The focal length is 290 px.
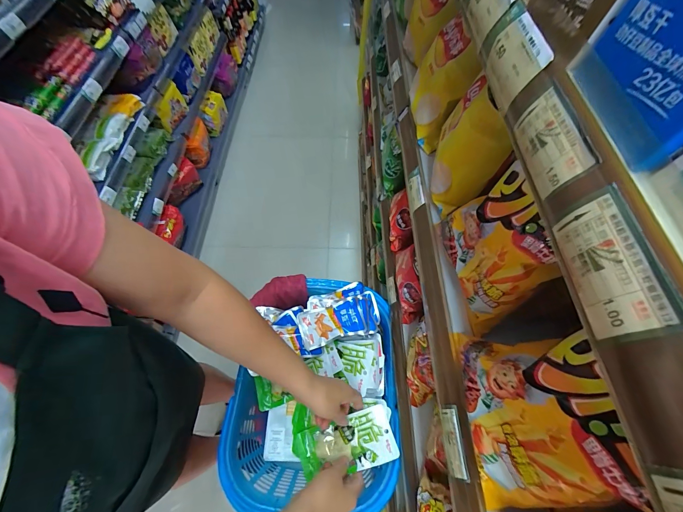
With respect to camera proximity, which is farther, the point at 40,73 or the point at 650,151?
the point at 40,73

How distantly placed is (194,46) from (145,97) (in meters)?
0.403

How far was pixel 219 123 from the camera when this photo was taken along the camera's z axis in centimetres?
149.2

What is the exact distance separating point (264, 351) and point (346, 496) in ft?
0.819

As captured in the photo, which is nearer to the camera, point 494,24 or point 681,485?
point 681,485

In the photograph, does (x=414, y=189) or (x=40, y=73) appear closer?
(x=414, y=189)

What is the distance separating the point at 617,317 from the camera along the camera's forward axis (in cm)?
12.1

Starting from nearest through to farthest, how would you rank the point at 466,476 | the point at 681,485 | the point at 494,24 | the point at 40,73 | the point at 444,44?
1. the point at 681,485
2. the point at 494,24
3. the point at 466,476
4. the point at 444,44
5. the point at 40,73

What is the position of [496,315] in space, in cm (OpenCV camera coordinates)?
(15.9, 6.1, 30.3)

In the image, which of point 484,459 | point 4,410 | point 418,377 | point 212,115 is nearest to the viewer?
point 4,410

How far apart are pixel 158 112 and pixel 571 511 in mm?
1569

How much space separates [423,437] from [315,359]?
0.227 meters

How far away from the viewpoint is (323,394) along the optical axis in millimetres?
444

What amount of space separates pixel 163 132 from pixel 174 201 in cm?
28.8

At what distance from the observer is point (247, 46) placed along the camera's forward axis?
1.799m

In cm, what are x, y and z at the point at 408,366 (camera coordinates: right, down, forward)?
(11.4, 18.8, 50.1)

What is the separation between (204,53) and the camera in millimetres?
1409

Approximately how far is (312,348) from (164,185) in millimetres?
1080

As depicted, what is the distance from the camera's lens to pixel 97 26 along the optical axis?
926 millimetres

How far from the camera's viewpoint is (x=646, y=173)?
0.132 metres

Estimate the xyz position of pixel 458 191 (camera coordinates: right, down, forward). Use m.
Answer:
(0.145, -0.080, 0.365)

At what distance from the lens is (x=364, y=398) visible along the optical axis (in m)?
0.549

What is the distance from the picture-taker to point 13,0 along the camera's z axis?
2.170 feet
